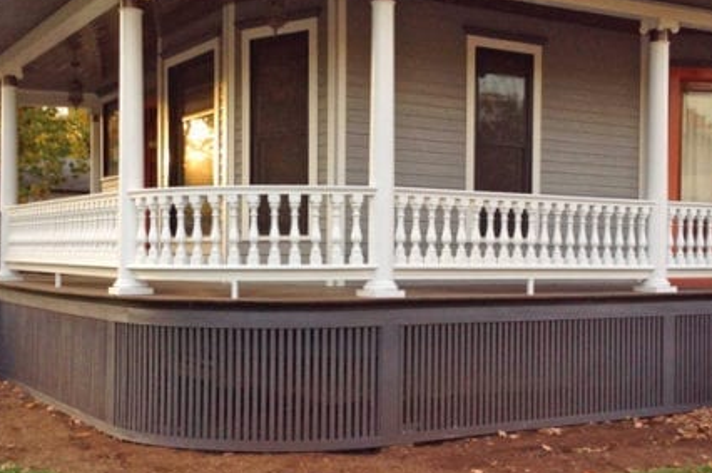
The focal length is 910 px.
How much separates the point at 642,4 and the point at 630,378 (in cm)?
364

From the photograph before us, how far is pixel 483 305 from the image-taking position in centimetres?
781

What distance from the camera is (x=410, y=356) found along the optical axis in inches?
294

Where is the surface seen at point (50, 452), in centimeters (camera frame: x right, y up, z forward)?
(-242, -171, 738)

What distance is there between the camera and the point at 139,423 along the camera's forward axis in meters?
7.48

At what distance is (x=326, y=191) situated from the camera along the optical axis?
7.35m

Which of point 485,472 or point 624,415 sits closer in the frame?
point 485,472

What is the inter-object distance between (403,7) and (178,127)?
11.0ft

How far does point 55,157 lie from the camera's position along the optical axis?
21.3m

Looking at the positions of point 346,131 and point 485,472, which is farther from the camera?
point 346,131

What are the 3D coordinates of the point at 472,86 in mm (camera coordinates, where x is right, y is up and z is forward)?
(1219, 1578, 9484)

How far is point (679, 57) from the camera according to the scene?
10698 mm

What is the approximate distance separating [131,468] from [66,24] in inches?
196

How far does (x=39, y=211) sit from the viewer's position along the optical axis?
1028 cm

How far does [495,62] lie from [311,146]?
7.71 feet

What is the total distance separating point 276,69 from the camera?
914 cm

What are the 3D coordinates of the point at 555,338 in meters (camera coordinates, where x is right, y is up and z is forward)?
(1.80, -0.92, 8.20)

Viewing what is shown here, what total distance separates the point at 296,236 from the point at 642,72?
5440mm

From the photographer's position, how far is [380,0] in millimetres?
7396

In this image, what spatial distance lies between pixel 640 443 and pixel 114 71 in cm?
939

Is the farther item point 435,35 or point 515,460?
point 435,35
